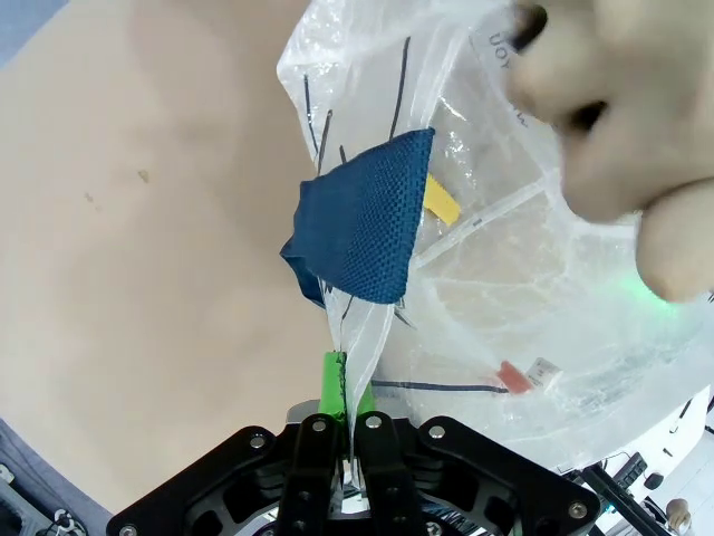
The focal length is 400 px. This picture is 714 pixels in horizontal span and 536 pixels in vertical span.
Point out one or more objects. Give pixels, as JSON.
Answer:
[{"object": "blue strap", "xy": [364, 218]}]

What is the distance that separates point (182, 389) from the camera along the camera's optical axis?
392 mm

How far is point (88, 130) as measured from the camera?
0.29m

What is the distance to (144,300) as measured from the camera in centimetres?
35.4

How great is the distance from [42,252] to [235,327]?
215 mm

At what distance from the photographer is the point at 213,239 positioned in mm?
350

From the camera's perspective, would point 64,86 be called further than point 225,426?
No

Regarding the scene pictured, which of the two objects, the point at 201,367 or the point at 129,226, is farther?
the point at 201,367

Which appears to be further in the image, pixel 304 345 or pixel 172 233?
pixel 304 345

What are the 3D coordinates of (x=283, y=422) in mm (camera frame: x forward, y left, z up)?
(431, 82, -168)

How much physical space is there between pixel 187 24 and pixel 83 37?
10.3 centimetres

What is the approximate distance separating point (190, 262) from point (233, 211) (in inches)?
2.50

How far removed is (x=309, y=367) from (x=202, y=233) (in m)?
0.18

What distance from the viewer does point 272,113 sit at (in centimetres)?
32.5

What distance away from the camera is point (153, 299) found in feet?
1.17

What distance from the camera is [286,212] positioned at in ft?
1.17

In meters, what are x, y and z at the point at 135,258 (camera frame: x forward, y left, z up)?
(0.339, 0.206, 0.014)

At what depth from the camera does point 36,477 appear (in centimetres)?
101.6
